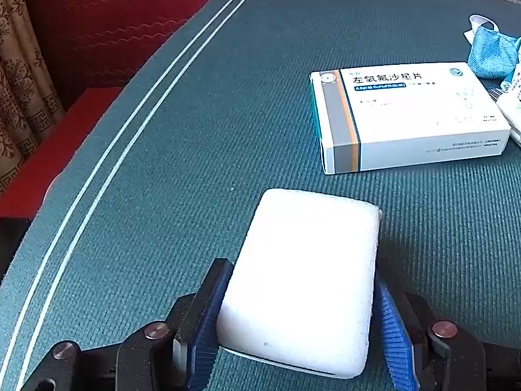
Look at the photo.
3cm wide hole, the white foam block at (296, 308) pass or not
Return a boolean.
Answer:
false
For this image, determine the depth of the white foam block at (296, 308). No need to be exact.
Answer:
9cm
